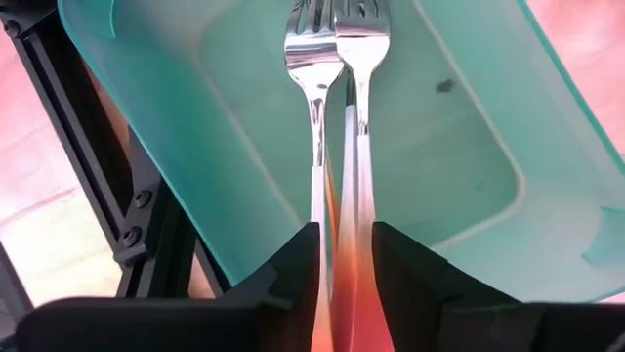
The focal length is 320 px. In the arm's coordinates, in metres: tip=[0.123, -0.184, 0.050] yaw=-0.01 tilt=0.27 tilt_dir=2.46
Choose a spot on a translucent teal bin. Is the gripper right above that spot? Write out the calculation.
Translucent teal bin: pixel (469, 176)
Going straight down, the gripper lands at: (359, 192)
Error right in the picture ~ 0.055 m
Error up in the picture ~ 0.011 m
Picture right, in the arm's axes = (cos(yaw), sin(yaw)) = (cos(-0.01), sin(-0.01)) = (1.000, -0.010)
Picture up, in the arm's axes = (-sin(yaw), cos(yaw)) = (0.010, 1.000)
Move = error right * picture right + error up * picture up = 0.055 * (1.000, -0.010) + 0.011 * (0.010, 1.000) = (0.055, 0.010) m
Goal = tip + move = (0.123, -0.184) + (0.055, 0.010) = (0.178, -0.174) m
Distance to move = sqrt(0.055**2 + 0.010**2) = 0.056 m
Lined up (within 0.02 m)? 0.056 >= 0.02, so no
